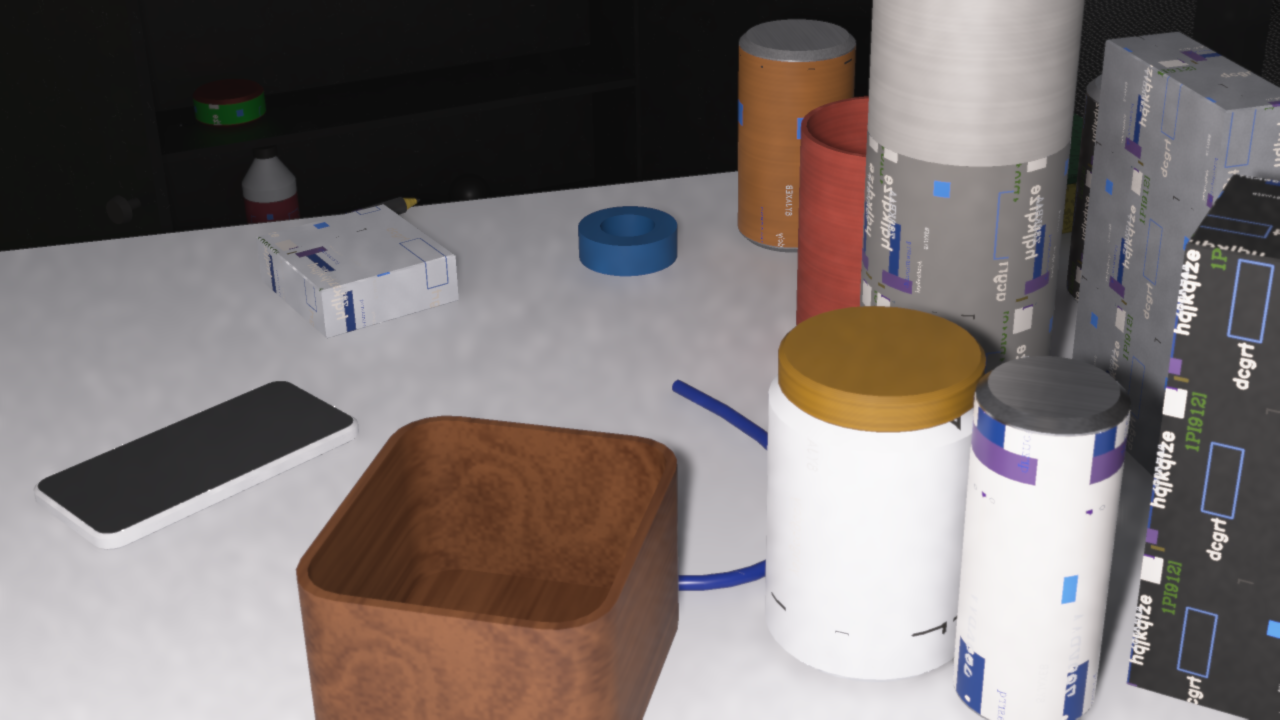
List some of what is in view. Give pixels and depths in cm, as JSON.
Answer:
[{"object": "can", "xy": [1038, 537], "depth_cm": 62.2}, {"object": "jar", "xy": [869, 490], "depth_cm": 64.7}]

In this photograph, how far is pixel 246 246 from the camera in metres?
1.070

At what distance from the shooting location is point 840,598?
67.2cm

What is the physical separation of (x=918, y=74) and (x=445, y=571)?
0.941 feet

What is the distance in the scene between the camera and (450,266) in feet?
3.236

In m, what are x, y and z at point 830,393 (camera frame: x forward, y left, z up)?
(0.640, -0.068, -0.012)

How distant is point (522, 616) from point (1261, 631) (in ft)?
0.934

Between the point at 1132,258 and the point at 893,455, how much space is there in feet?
0.757

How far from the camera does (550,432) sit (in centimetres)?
71.8

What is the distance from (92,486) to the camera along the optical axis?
816mm

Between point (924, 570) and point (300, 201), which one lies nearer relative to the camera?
point (924, 570)

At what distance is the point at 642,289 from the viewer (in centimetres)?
100.7

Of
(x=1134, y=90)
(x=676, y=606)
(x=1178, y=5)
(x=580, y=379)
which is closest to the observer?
(x=676, y=606)

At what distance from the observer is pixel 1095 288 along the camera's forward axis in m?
0.848

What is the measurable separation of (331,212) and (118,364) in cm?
145.8

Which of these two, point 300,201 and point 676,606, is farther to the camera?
point 300,201

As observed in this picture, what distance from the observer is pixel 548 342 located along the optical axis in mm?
952

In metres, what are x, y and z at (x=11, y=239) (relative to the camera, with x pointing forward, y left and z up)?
(1.873, 0.656, 0.126)
